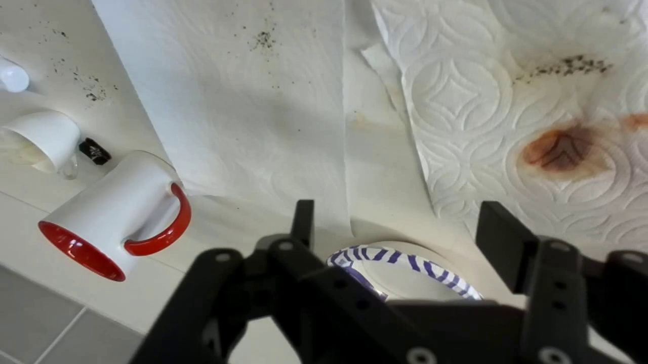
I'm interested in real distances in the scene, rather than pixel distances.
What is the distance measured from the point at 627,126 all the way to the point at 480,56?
79mm

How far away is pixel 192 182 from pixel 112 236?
0.09 metres

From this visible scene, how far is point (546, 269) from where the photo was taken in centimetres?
10.0

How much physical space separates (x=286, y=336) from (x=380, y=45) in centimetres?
15.7

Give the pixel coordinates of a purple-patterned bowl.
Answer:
[405, 268]

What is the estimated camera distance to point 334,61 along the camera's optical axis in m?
0.22

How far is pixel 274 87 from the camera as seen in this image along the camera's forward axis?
0.25m

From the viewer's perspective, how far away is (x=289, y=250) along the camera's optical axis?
0.392 ft

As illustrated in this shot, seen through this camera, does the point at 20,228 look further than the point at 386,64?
Yes

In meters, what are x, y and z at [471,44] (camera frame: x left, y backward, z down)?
(-0.071, -0.183, -0.069)

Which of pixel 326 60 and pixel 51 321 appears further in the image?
pixel 51 321

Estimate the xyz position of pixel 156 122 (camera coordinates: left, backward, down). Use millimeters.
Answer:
(145, -317, -52)

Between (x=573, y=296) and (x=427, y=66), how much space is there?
142 mm

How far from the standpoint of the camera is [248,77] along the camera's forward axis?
0.840 ft

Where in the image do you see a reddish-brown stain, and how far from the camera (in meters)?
(562, 149), 0.204 meters

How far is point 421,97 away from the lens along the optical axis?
0.703 feet

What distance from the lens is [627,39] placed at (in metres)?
0.16

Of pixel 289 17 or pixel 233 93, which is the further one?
pixel 233 93

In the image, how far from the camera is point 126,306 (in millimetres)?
649
